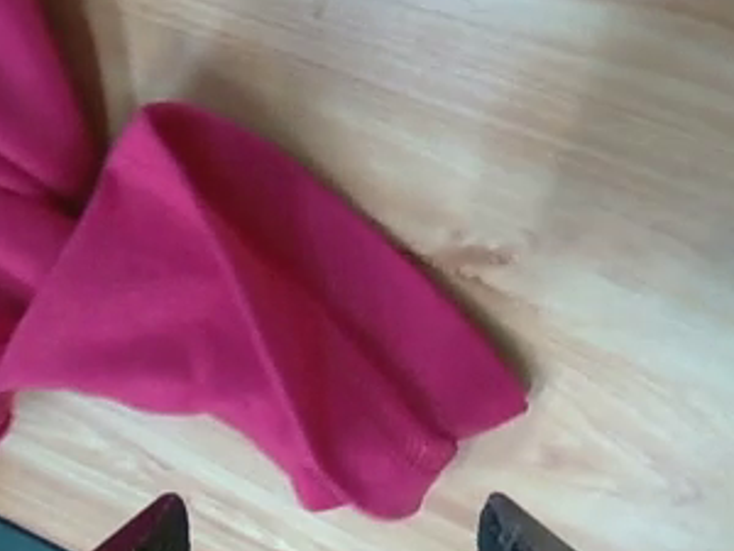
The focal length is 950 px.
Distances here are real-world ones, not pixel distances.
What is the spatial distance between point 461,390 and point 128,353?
69mm

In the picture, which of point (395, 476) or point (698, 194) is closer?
point (698, 194)

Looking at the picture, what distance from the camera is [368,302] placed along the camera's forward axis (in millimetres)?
188

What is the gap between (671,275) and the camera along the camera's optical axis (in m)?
0.166

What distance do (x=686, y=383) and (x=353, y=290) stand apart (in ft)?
0.215

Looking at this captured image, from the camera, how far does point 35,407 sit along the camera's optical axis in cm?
28.9

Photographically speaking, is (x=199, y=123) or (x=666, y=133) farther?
(x=199, y=123)

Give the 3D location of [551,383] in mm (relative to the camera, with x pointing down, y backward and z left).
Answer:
(22, -193, -37)

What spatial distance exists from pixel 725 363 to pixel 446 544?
0.099m

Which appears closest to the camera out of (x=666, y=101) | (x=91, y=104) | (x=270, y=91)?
(x=666, y=101)

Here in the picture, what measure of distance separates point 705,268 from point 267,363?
3.15 inches

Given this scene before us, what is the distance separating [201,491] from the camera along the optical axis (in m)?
0.277

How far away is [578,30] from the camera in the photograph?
14.8 centimetres

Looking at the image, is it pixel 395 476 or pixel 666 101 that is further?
pixel 395 476

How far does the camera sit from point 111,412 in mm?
271

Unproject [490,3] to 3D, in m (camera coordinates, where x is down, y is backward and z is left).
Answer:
(-0.041, -0.151, -0.019)

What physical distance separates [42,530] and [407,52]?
260 mm

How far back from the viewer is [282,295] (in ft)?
0.600

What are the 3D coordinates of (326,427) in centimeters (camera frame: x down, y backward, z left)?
(3.1, -18.9, 0.8)

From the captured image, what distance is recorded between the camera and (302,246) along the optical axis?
0.185 m

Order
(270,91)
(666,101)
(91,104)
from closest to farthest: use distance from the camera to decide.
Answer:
1. (666,101)
2. (270,91)
3. (91,104)

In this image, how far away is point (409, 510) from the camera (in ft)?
0.678

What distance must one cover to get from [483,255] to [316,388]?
0.136ft
